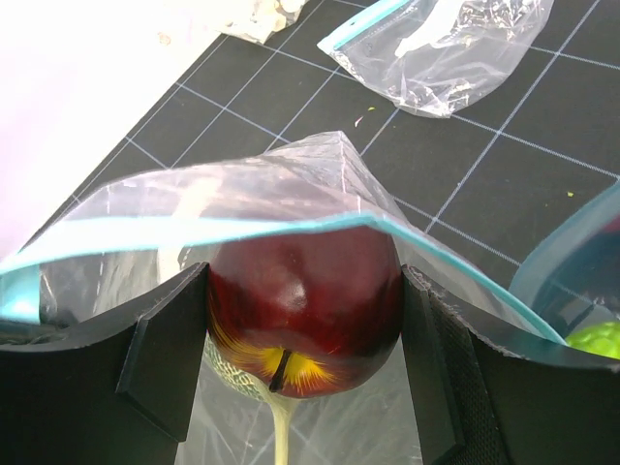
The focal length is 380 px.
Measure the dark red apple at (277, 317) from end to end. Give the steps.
True span ≈ 6.6 cm
Edge pixels: (210, 325), (402, 304)
Span in pixels = √((402 − 210)² + (325 − 304)²) = 193 px
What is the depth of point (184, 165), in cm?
47.3
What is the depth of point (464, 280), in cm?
30.5
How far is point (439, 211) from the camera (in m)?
0.344
